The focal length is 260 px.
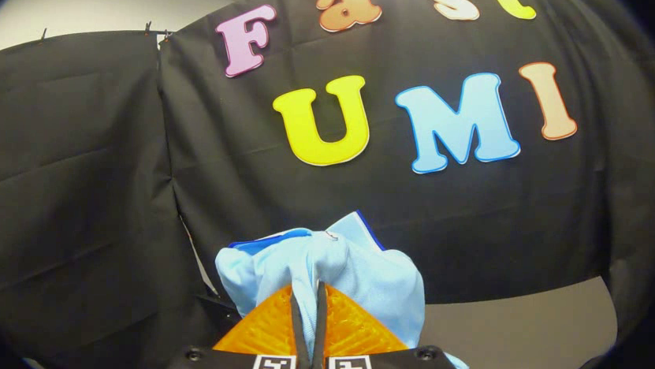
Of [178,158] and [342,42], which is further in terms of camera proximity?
[178,158]

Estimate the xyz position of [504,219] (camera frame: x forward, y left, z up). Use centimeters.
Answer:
(69.1, -57.9, -12.9)

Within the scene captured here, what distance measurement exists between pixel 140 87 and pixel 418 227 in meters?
1.260

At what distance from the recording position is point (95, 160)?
62.1 centimetres

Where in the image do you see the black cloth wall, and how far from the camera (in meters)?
[434,206], 0.778 meters

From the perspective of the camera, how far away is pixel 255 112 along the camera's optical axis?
2.857 feet

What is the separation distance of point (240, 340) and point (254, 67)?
3.197ft

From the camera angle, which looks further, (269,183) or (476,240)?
(269,183)

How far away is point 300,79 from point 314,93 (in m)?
0.081

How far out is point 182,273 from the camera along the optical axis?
0.823 metres

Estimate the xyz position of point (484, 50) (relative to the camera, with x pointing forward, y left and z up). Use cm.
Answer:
(62.0, -52.3, 50.4)

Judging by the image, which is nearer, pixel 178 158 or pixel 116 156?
pixel 116 156

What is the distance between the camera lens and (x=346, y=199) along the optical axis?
2.834 feet

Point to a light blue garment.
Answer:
[347, 269]

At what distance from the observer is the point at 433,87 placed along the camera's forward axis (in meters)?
0.712

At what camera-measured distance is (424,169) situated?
779 mm

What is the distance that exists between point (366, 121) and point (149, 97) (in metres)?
0.899

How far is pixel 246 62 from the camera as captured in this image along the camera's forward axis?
838 millimetres

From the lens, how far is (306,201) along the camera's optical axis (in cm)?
89.1
